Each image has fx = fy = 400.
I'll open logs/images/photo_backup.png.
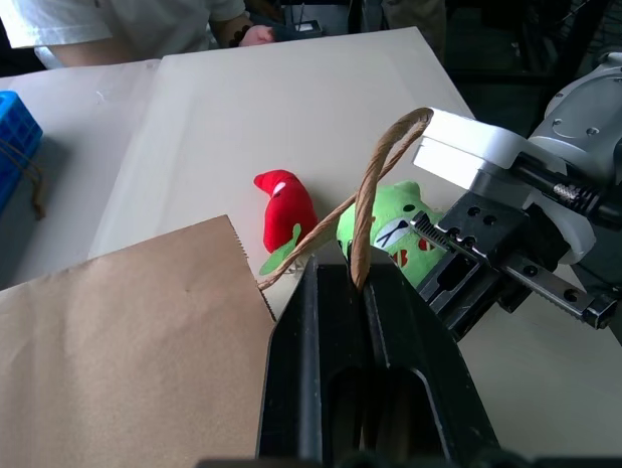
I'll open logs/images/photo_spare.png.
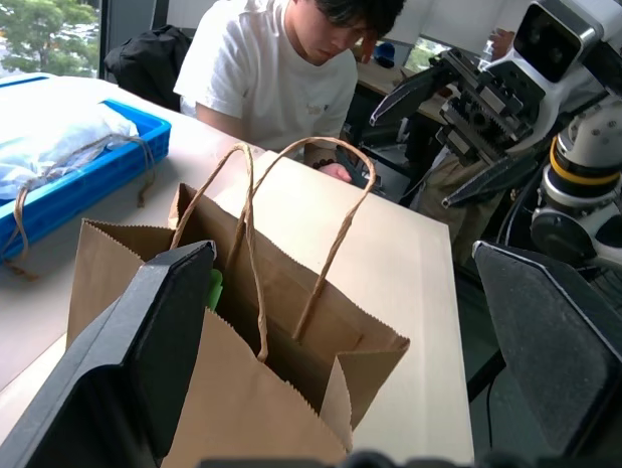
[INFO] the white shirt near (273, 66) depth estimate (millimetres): 871
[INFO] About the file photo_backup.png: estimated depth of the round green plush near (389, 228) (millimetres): 270
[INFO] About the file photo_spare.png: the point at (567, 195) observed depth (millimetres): 378
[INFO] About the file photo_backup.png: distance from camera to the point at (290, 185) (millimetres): 321
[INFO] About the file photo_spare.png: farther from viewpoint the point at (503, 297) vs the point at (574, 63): point at (574, 63)
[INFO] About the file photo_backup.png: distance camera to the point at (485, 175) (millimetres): 148
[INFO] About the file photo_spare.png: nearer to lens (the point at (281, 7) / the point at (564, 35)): point at (564, 35)
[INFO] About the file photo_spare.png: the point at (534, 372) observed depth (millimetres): 77
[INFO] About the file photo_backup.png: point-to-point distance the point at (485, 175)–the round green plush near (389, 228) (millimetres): 123
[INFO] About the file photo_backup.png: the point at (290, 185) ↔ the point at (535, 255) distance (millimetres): 194
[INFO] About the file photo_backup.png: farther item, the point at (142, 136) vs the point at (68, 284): point at (142, 136)
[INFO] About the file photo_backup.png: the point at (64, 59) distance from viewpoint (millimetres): 653
